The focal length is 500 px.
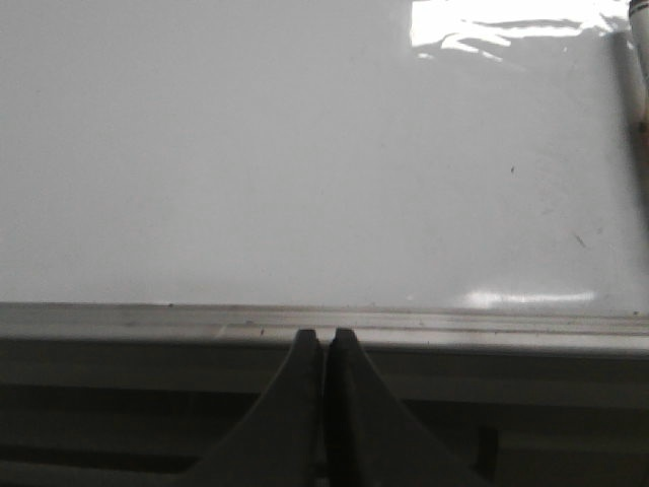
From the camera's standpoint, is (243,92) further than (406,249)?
Yes

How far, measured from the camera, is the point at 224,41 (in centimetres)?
27.7

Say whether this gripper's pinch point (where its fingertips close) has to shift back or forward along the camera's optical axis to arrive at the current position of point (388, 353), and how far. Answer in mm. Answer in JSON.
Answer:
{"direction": "forward", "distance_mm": 121}

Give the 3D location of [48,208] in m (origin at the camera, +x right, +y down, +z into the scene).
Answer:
(-0.150, -0.008, 0.273)

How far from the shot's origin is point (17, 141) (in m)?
0.283

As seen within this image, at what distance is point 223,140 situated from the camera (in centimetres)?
26.7

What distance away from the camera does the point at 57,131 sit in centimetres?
28.1

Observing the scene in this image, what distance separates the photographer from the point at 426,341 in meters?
0.235

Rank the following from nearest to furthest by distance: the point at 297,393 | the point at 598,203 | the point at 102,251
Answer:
the point at 297,393
the point at 598,203
the point at 102,251

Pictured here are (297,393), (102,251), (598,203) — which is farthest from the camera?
(102,251)

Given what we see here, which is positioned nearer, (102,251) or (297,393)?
(297,393)

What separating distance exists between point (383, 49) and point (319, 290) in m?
0.130

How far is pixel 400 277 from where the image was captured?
0.804 ft

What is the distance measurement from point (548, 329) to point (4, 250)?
0.280 metres

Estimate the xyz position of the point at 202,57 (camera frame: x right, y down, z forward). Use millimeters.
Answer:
(-68, -92, 278)

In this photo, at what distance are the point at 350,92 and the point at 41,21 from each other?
0.619 feet

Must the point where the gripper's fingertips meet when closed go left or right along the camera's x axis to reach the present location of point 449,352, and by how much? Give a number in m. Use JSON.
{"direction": "right", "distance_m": 0.058}

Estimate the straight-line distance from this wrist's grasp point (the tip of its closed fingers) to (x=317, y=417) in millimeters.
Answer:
35

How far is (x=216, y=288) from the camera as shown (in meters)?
0.256

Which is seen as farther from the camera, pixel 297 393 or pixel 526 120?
pixel 526 120

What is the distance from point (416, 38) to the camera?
0.261m

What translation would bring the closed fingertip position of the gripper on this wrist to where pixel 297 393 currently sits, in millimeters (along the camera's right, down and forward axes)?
(-4, -5, -33)

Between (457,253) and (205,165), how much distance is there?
0.452 ft

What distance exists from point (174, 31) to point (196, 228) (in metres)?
0.114

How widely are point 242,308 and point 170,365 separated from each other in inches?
1.89

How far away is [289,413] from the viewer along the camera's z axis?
0.077m

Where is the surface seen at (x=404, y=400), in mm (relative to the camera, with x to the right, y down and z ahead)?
(42, 93, 264)
